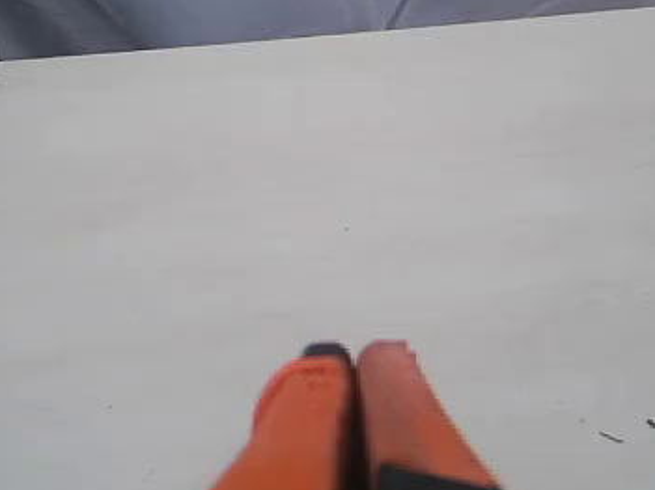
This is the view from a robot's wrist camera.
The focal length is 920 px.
the spot at x=402, y=140 camera range ... 54.0cm
depth reading for the spot at x=84, y=319 ... 42.1cm
the spot at x=23, y=248 observed depth ... 47.1cm
depth order the spot at x=232, y=421 vs the spot at x=94, y=205 - farther ... the spot at x=94, y=205
